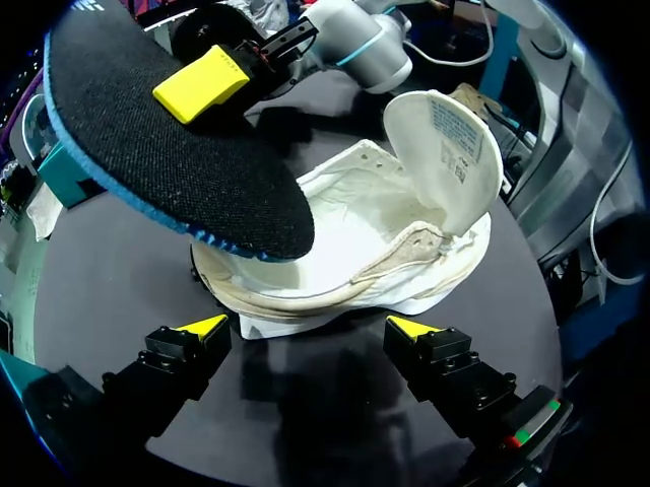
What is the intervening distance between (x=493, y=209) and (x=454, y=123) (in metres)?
0.30

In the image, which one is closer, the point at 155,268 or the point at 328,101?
the point at 155,268

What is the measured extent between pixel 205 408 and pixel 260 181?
0.19m

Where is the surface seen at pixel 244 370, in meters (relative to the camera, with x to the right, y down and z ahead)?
(-0.062, 0.109, 0.152)

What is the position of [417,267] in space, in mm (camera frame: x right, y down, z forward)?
(60, 15, 118)

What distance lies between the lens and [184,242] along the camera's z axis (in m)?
0.21

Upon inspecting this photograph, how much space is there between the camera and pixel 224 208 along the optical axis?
63 millimetres

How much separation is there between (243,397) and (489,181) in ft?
0.72

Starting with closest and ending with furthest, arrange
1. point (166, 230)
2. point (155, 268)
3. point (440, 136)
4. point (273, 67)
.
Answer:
point (440, 136), point (273, 67), point (155, 268), point (166, 230)

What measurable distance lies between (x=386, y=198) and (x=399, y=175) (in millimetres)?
27

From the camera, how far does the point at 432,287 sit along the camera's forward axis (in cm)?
15.1

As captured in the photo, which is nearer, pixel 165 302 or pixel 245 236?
pixel 245 236

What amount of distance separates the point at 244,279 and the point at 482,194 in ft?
0.40

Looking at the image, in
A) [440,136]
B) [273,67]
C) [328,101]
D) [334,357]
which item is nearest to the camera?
[440,136]

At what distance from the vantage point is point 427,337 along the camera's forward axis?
7.3cm

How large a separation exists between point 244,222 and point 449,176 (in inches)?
4.37

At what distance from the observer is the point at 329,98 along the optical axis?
421mm

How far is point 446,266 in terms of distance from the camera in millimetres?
151

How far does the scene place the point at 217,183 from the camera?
0.06 m

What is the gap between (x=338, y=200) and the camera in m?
0.16

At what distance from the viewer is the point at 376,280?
0.359 ft

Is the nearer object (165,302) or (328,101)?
(165,302)

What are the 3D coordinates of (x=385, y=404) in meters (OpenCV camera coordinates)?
(0.059, 0.140, 0.140)
